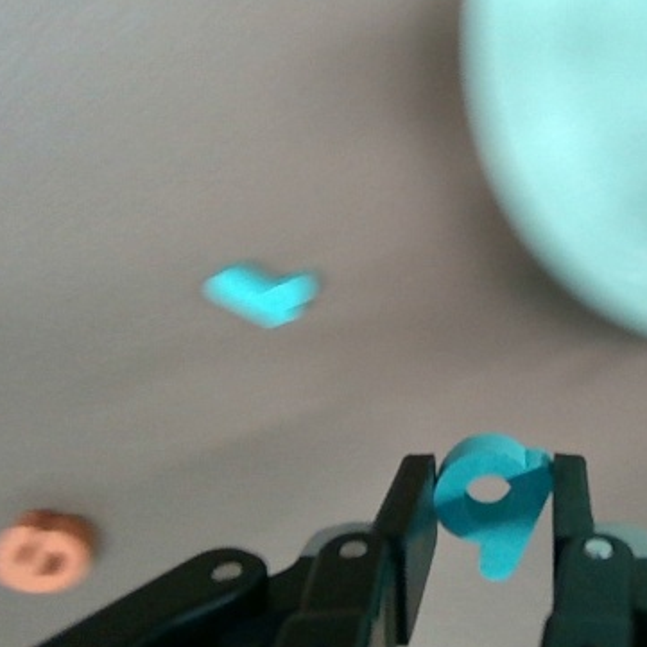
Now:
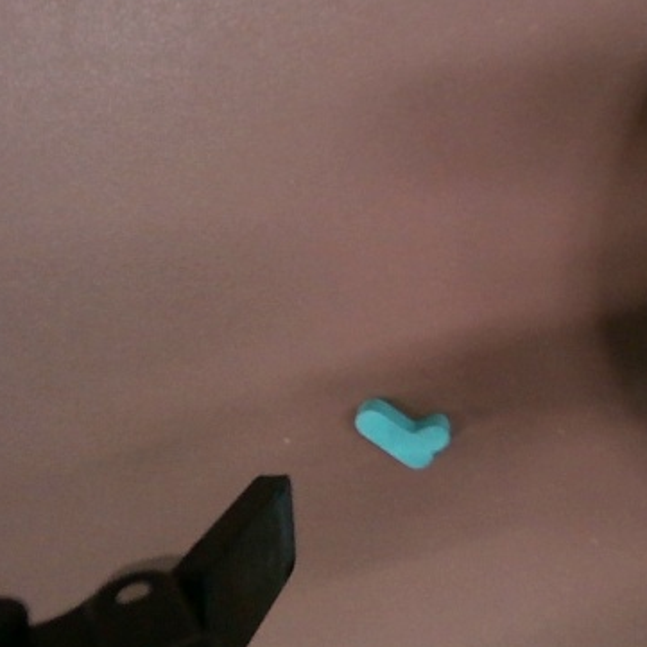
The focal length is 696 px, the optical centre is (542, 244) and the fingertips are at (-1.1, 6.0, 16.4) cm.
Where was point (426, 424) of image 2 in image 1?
[291, 277]
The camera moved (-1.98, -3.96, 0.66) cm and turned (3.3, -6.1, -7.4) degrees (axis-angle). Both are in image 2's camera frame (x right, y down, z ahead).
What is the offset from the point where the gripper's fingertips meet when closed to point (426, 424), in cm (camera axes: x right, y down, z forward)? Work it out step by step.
Same point in image 1: (291, 277)
Lens distortion: small
With the camera's turn undone = (291, 277) rotated by (-3.3, 6.1, 7.4) degrees = (367, 289)
Shift in y = 289 - 424 = -135 px
Pixels from centre = 289 - 244 = 45 px
Depth = (focal length * move down - pixels from centre * move ahead) / shift = (696 * (-3.96) - 45 * 0.66) / (-135) = (-2756.16 - 29.7) / (-135) = -2785.86 / (-135) = 20.6 cm
Right of the camera = (x - centre x) * depth / focal length = (426 - 542) * 20.6 / 696 = -3.4 cm
Down from the camera = (y - centre y) * depth / focal length = (424 - 244) * 20.6 / 696 = 5.3 cm
From the fingertips = (right, down, depth) - fingertips = (-3.4, 5.3, 20.6) - (-1.1, 6.0, 16.4) = (-2.3, -0.7, 4.2) cm
Between the fingers? no
